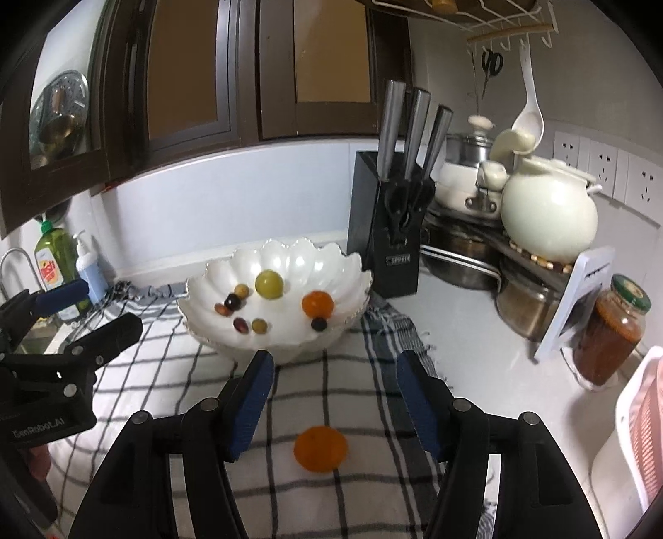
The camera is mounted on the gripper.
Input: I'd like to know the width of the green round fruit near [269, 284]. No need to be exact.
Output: 5 cm or so.
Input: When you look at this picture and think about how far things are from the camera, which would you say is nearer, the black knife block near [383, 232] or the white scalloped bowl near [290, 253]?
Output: It's the black knife block.
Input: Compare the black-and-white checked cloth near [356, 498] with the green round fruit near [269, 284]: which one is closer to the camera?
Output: It's the black-and-white checked cloth.
